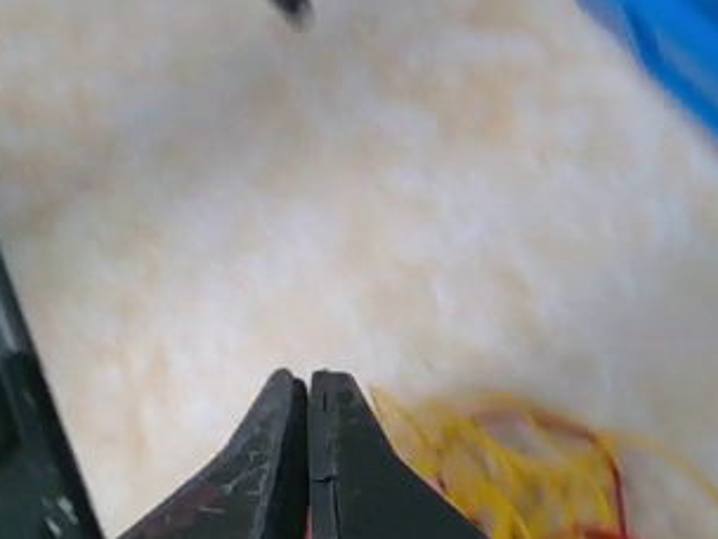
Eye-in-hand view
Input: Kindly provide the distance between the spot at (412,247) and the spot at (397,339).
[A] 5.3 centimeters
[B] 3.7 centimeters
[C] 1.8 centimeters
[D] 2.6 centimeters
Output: [B]
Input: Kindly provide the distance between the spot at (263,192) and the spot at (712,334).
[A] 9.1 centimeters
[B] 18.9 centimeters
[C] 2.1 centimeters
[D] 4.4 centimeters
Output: [B]
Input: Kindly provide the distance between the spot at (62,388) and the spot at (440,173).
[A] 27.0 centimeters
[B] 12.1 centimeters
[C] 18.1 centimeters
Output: [C]
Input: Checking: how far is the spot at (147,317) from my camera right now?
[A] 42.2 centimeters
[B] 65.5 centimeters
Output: [A]
